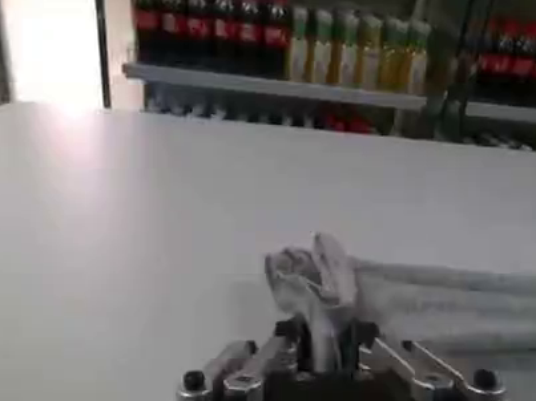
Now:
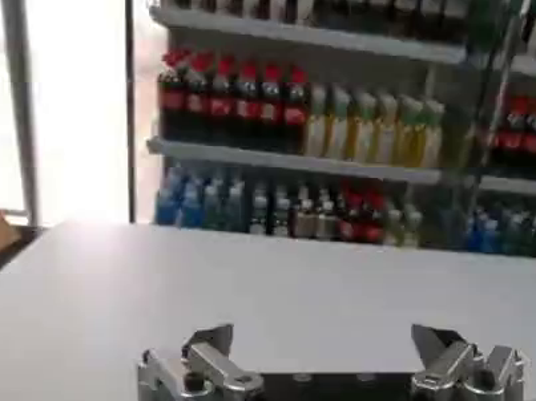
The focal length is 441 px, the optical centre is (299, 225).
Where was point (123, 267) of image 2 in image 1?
[78, 140]
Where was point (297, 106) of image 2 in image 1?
[277, 27]
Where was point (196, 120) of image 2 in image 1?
[173, 41]
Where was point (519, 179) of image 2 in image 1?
[506, 105]
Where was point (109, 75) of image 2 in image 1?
[84, 5]
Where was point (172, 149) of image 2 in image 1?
[149, 73]
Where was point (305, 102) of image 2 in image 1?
[286, 22]
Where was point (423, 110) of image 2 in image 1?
[408, 31]
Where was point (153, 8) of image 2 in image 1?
out of view
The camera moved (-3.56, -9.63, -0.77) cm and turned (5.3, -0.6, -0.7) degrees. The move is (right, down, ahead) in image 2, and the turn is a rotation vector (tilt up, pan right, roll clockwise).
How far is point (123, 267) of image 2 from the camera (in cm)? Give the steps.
Match in image 1: (78, 140)
Lens distortion: small
With the camera's turn undone = (78, 140) rotated by (-5.3, 0.6, 0.7) degrees = (87, 179)
Disparity in y = 179 - 267 = -88 px
Pixels from centre = 179 - 225 = -46 px
Depth = (focal length * move down - pixels from centre * move ahead) / disparity = (441 * (-9.63) - (-46) * (-0.77)) / (-88) = (-4246.83 - 35.42) / (-88) = -4282.25 / (-88) = 48.7 cm
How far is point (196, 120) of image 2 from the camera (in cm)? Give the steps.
Match in image 1: (173, 41)
Lens distortion: small
With the camera's turn undone = (173, 41) rotated by (-5.3, 0.6, 0.7) degrees = (184, 86)
Disparity in y = 86 - 120 = -34 px
Pixels from centre = 86 - 225 = -139 px
Depth = (focal length * move down - pixels from centre * move ahead) / disparity = (441 * (-9.63) - (-139) * (-0.77)) / (-34) = (-4246.83 - 107.03) / (-34) = -4353.86 / (-34) = 128.1 cm
